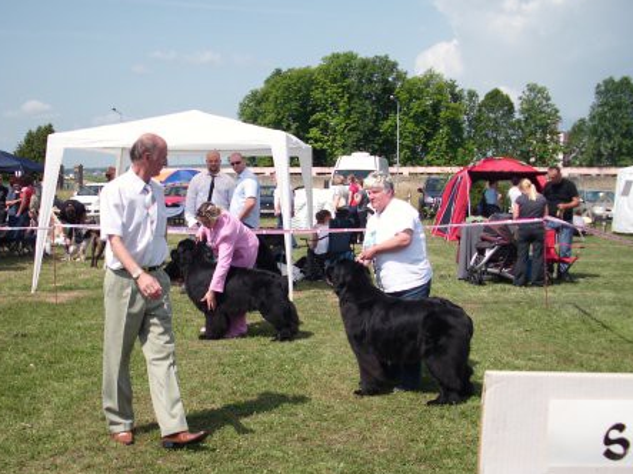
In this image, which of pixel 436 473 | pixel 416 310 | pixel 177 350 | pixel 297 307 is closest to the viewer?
pixel 436 473

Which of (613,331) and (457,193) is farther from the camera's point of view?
(457,193)

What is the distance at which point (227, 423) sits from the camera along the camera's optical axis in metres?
4.91

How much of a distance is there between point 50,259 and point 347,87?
54970 mm

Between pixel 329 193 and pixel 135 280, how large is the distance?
18347 mm

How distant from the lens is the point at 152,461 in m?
4.22

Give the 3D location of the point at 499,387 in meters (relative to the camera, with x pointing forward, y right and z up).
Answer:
(1.57, 0.39, -0.33)

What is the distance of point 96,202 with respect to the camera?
29071mm

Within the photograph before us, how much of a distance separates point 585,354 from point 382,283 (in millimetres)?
2631

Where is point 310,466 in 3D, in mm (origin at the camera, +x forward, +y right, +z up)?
(4159, -33, -1323)

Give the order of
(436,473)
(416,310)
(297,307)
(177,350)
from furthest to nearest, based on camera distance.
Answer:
1. (297,307)
2. (177,350)
3. (416,310)
4. (436,473)

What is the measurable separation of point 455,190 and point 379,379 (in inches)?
476

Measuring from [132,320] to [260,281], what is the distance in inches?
135

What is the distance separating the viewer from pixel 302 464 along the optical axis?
418cm

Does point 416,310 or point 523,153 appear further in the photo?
point 523,153

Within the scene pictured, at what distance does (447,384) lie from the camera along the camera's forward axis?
5.21 meters

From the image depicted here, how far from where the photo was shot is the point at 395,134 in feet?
229

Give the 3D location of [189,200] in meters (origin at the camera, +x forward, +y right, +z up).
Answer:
(10.77, -1.87, 0.53)

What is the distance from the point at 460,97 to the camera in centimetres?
7802

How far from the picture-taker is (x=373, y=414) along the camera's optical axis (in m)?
5.12

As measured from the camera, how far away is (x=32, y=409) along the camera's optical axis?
205 inches

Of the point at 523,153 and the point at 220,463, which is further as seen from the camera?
the point at 523,153

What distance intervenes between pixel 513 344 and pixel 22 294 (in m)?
7.15
